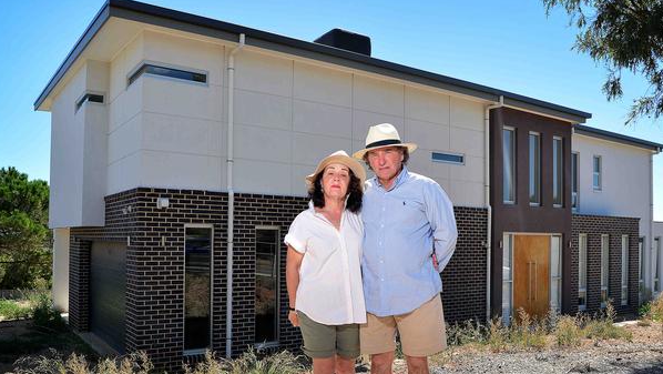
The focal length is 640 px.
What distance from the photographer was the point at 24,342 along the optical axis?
454 inches

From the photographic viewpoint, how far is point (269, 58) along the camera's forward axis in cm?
1057

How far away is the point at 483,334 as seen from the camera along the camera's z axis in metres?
12.9

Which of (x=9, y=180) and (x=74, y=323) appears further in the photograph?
(x=9, y=180)

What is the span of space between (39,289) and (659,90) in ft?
57.4

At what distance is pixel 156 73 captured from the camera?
954cm

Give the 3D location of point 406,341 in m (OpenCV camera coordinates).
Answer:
(0.51, 1.06, 4.35)

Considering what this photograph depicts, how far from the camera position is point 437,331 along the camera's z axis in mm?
4357

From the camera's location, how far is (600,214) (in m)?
18.3

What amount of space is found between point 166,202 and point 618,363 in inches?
253

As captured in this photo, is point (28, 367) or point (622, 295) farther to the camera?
point (622, 295)

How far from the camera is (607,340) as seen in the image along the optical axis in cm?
1020

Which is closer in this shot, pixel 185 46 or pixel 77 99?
pixel 185 46

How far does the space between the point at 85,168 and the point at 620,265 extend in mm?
14684

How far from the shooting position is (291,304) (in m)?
4.36

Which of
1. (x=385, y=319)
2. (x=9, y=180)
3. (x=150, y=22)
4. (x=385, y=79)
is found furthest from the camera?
(x=9, y=180)

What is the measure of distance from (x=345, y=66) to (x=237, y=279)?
4.13 metres

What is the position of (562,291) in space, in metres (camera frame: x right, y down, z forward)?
(5.73, 2.58, 15.69)

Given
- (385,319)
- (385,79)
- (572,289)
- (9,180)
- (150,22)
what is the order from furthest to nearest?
(9,180) → (572,289) → (385,79) → (150,22) → (385,319)

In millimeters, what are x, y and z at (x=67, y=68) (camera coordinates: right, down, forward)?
(-5143, -2308, 12431)

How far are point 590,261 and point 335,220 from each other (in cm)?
1455

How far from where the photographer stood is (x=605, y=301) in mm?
17410

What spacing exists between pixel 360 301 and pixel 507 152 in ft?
36.4
